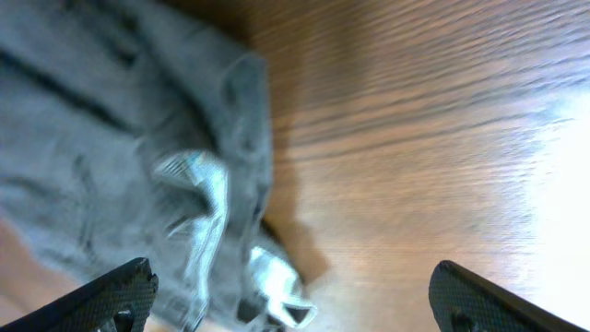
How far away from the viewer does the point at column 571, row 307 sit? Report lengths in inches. 6.2 in.
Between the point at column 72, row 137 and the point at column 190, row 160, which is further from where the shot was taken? The point at column 72, row 137.
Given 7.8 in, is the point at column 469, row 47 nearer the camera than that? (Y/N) Y.
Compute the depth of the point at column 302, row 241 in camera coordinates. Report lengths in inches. 8.2 in.
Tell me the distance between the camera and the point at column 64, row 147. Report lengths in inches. 8.3 in.
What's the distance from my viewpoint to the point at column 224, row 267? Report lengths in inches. 8.1 in.
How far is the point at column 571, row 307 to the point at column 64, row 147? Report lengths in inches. 12.8 in.
